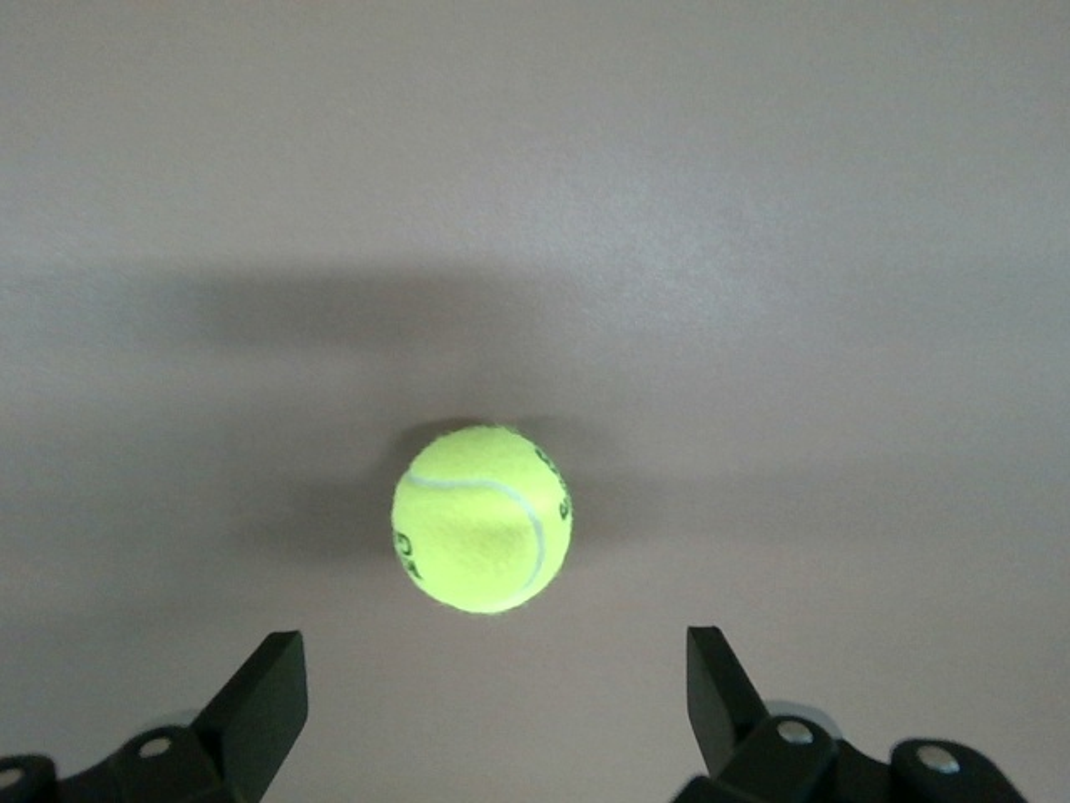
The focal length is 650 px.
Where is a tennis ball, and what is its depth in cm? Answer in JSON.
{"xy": [484, 519], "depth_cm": 21.7}
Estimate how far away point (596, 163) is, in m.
0.249
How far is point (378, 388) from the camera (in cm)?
26.2
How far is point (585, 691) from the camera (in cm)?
29.3
